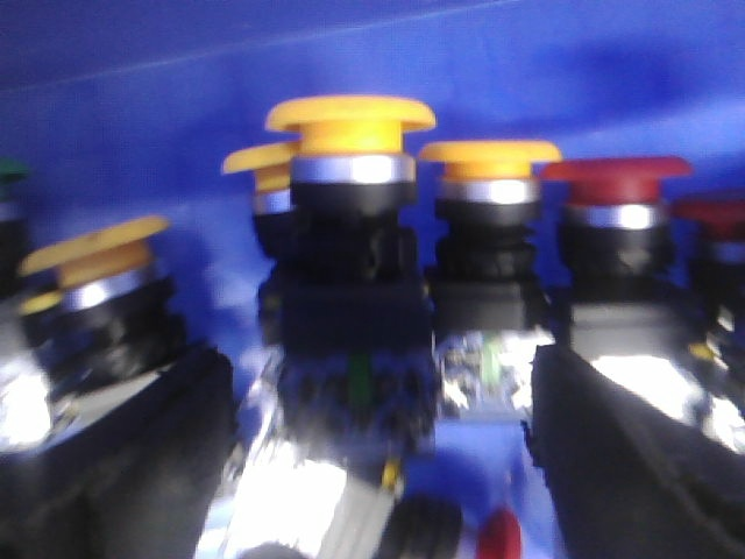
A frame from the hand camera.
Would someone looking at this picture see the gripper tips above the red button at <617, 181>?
No.
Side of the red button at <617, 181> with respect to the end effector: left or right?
Measured against the claw, the red button at <617, 181> lies right.
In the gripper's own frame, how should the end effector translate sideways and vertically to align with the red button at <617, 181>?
To line the gripper up with the red button at <617, 181> in its own frame, it should move 61 millimeters right and 39 millimeters up.
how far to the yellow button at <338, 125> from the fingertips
The separation between the fingertips and the yellow button at <338, 125> measures 64 millimeters.
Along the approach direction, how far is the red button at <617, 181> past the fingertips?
Measured along the approach axis, the fingertips are short of the red button at <617, 181> by 40 millimeters.
